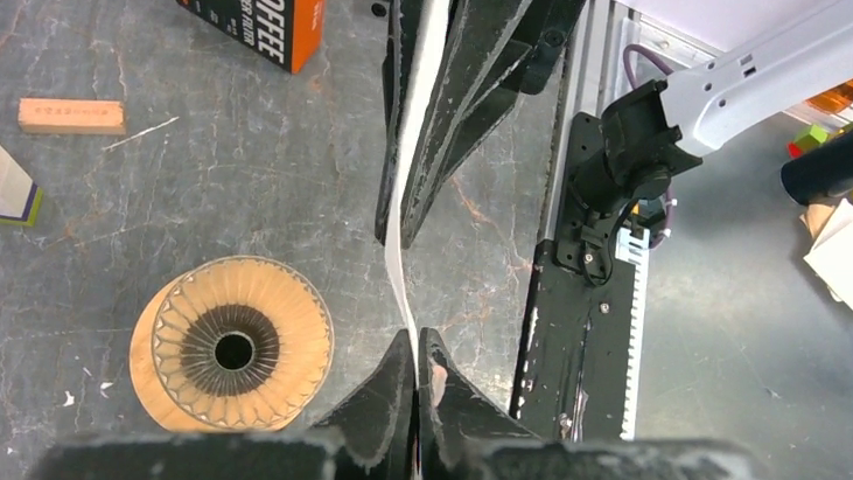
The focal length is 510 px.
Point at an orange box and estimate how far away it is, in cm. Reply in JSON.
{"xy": [259, 25], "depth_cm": 46.1}
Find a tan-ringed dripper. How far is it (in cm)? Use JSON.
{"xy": [295, 343], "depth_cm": 34.0}
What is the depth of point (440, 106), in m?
0.142
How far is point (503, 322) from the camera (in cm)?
49.5
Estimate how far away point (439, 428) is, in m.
0.078
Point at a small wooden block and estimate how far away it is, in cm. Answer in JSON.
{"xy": [69, 116], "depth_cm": 41.8}
